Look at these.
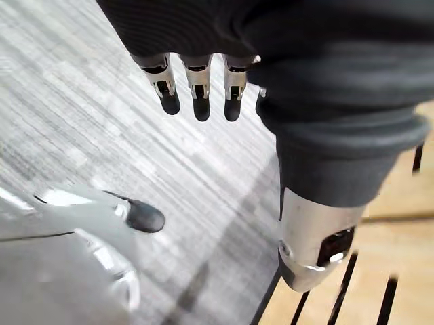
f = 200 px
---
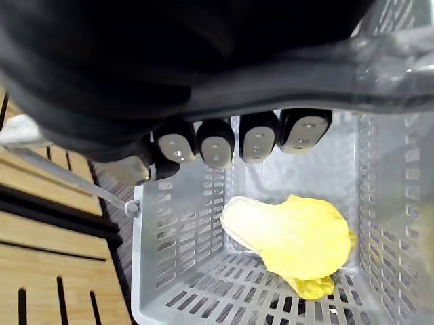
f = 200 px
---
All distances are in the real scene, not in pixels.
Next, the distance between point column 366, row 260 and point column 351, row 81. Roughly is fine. about 276 millimeters
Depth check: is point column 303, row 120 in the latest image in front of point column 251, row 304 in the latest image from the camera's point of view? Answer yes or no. yes
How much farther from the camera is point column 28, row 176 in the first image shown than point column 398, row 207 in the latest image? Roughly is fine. 336 millimeters
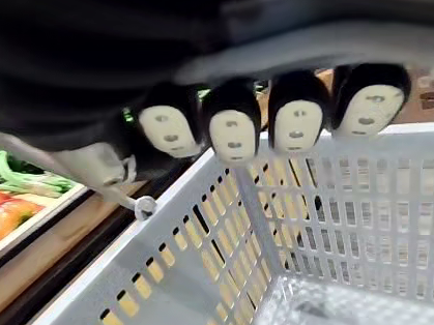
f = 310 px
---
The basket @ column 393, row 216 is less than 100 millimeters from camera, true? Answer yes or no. no
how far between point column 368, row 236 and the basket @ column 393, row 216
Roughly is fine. about 36 millimeters
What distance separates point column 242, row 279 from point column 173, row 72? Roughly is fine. about 295 millimeters
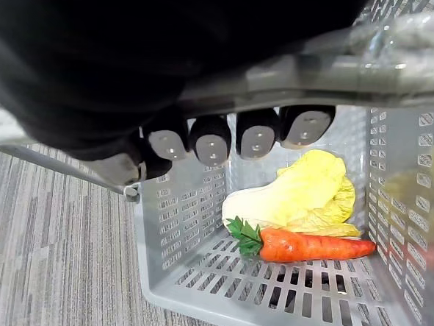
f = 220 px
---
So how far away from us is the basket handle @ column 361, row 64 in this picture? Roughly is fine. about 55 millimeters
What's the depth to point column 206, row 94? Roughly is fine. about 67 millimeters
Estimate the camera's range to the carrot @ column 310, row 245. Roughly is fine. about 286 millimeters
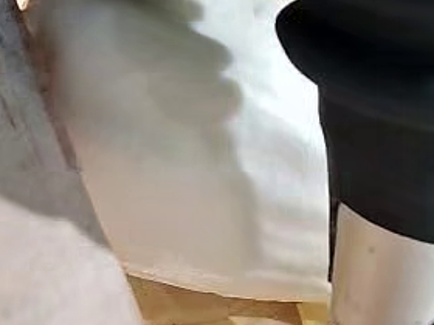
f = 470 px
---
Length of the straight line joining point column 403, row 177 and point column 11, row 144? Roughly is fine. about 53 millimeters
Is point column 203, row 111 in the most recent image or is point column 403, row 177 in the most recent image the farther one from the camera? point column 203, row 111 in the most recent image
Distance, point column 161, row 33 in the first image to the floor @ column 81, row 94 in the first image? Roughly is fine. about 663 millimeters
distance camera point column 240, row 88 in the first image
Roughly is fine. about 154 millimeters
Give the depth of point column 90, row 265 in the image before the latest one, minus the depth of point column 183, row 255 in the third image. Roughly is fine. 445 millimeters
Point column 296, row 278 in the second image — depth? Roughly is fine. about 249 millimeters
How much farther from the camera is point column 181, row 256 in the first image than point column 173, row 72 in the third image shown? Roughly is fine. 521 millimeters
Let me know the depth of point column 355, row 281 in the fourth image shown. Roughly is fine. about 232 millimeters
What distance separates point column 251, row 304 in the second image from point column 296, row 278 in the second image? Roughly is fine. about 63 millimeters
